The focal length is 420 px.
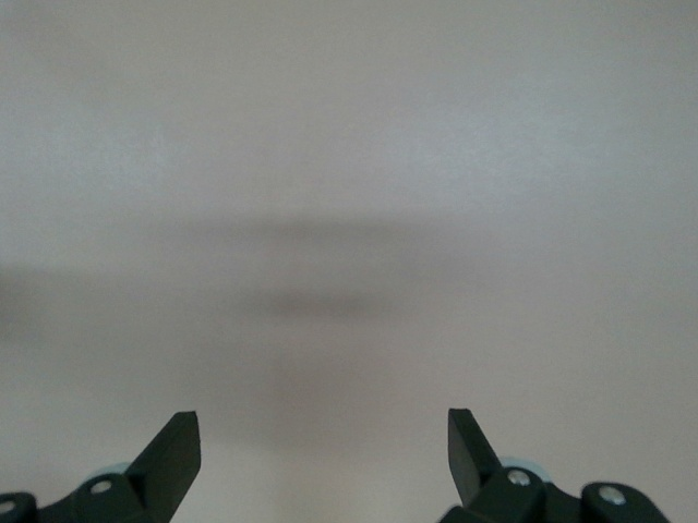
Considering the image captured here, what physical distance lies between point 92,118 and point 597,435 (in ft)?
2.54

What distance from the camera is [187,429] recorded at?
0.455ft

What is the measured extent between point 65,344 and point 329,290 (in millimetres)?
421

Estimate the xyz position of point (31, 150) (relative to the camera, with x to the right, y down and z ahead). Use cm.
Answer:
(-44.6, -15.6, 58.1)

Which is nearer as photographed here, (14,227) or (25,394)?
(14,227)

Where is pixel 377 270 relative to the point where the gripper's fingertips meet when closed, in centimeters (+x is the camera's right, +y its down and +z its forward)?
(4.4, -5.0, 37.0)

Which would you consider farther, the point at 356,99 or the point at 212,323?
the point at 212,323

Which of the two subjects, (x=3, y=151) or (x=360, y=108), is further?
(x=3, y=151)

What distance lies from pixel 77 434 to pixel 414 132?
67.9 cm

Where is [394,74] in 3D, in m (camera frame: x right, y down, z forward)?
(0.049, -0.220, 0.489)

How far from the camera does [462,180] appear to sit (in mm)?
498

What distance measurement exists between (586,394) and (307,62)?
1.743 ft

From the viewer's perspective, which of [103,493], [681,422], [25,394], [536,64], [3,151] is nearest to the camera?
[103,493]

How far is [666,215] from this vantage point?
469 mm

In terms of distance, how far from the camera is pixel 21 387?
659mm

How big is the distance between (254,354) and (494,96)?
1.462ft

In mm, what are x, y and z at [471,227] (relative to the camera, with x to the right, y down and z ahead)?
(144, -43, 506)

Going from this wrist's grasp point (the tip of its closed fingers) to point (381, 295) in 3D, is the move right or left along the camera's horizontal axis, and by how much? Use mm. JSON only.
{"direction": "right", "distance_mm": 48}

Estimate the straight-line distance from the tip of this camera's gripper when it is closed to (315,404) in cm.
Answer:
44.1

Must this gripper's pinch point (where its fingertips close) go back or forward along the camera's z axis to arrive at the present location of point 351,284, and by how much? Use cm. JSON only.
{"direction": "forward", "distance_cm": 37.9}

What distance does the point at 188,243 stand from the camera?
0.57m

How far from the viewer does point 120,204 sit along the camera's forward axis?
0.57 metres

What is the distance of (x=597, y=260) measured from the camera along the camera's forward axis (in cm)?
48.9

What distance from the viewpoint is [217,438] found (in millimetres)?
617

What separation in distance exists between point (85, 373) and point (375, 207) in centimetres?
50.6

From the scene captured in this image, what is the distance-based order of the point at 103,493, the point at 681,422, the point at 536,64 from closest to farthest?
the point at 103,493 < the point at 536,64 < the point at 681,422

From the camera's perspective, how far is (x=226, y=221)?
55.4 centimetres
